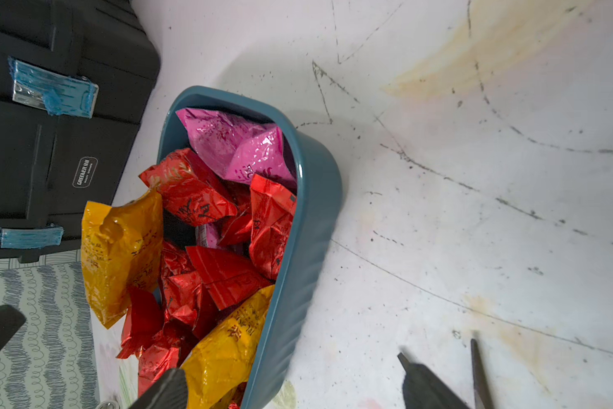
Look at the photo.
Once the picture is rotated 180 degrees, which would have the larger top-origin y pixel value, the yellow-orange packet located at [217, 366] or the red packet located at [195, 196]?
The red packet.

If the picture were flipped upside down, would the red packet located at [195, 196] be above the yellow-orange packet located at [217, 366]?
No.

